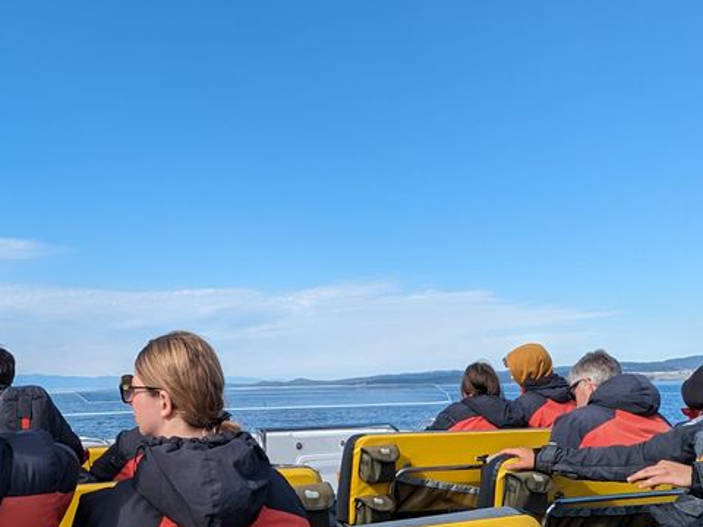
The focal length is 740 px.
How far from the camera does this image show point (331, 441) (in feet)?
22.0

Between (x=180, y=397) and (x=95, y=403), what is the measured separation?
21.6ft

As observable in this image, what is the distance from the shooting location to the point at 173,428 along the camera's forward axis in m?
1.93

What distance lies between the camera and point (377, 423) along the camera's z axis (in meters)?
7.36

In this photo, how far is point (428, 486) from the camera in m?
4.13

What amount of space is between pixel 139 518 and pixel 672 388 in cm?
6153

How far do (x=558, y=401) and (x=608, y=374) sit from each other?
567 mm

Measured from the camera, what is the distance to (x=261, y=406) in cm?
544

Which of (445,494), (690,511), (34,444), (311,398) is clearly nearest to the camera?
(34,444)

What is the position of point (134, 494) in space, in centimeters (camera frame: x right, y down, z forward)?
(-54, 57, 172)

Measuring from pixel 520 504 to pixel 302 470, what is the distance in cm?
95

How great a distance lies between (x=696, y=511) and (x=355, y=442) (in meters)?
1.79

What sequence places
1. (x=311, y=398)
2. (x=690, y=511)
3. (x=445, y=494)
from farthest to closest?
(x=311, y=398)
(x=445, y=494)
(x=690, y=511)

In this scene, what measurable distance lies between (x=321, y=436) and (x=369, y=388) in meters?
2.14

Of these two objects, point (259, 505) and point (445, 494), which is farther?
point (445, 494)

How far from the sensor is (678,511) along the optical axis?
2935 millimetres

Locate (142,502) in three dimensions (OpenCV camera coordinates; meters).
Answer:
(-0.51, 0.59, 1.71)

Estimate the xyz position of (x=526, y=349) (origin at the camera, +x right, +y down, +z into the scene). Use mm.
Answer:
(1116, 608, 5422)

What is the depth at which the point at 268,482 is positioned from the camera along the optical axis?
1703 millimetres

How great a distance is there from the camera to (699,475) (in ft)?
8.85

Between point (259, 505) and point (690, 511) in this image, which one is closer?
point (259, 505)

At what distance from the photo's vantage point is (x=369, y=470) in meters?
4.08
